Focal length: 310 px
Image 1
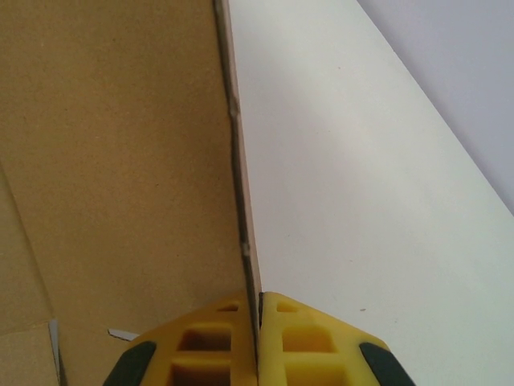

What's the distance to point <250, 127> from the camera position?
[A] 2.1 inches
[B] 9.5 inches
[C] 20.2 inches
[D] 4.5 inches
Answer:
B
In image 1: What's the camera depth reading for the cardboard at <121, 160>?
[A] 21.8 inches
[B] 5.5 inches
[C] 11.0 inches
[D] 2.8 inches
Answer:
B
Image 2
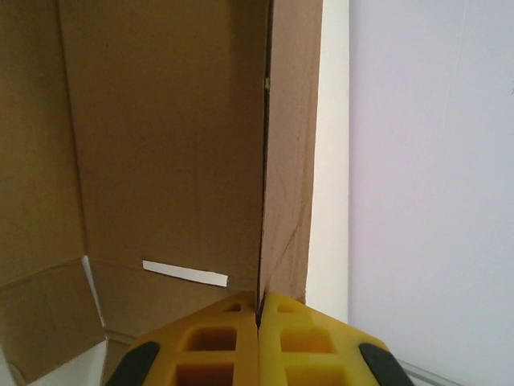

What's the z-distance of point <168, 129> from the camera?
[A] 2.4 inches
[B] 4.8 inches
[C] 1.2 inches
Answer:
B
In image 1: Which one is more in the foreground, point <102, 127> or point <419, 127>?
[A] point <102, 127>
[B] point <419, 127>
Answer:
A
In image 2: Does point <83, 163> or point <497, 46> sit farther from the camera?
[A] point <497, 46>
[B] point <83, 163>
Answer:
A
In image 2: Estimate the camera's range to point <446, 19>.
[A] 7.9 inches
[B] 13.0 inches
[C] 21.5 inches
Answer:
B
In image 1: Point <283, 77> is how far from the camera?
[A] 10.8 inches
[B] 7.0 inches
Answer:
A
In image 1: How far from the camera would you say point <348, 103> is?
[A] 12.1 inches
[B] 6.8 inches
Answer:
A
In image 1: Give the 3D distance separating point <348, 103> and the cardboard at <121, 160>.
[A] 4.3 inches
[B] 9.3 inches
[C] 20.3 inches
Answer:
B
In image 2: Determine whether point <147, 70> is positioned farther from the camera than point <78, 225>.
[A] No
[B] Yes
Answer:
A
